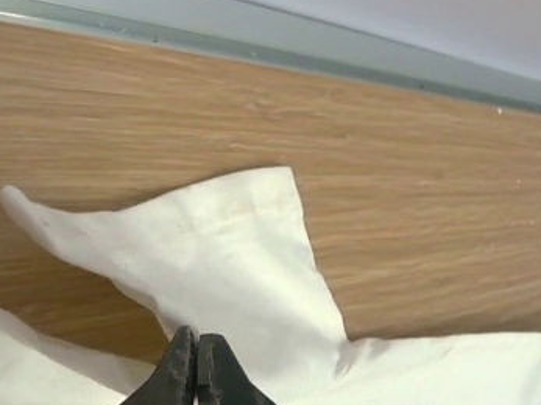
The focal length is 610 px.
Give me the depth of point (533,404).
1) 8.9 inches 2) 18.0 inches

2

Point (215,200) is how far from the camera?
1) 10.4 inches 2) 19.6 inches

1

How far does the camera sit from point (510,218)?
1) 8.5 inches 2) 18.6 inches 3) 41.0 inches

2

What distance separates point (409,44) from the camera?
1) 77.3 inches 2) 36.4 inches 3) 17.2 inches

3

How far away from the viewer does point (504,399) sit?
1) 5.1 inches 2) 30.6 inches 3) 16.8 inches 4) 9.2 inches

3

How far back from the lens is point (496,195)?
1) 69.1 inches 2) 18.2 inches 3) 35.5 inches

2

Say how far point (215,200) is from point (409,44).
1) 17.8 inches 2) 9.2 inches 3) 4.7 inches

2

